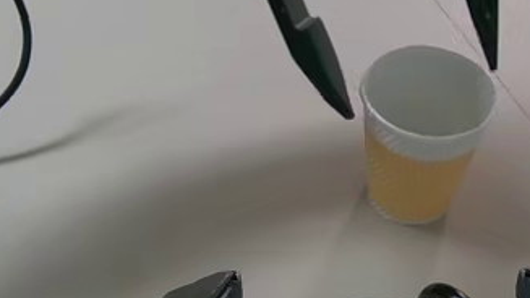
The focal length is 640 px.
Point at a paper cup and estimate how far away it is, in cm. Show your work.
Pixel: (427, 96)
Endpoints: (377, 208), (448, 50)
Size in pixels = sqrt((448 - 377)**2 + (208 - 50)**2) = 173 px
True size ~ 9.9 cm
Depth = focal length * true size / size in pixels = 640 * 9.9 / 173 = 36.6 cm
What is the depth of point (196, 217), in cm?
38.3
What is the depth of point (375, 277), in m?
0.36
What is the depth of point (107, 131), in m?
0.42
